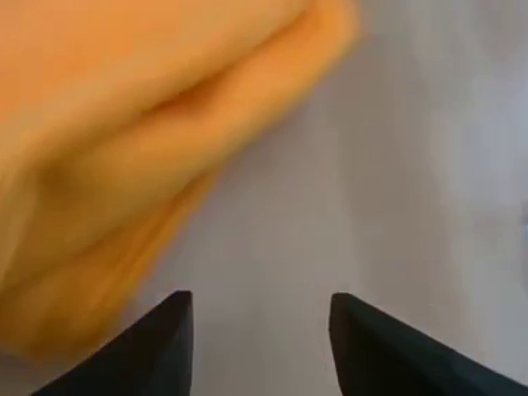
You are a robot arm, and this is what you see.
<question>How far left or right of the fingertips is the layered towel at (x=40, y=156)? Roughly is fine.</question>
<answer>5 cm left.</answer>
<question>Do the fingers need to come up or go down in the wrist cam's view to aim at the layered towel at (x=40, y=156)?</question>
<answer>Up.</answer>
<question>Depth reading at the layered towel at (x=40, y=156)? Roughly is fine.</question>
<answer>11 cm.</answer>
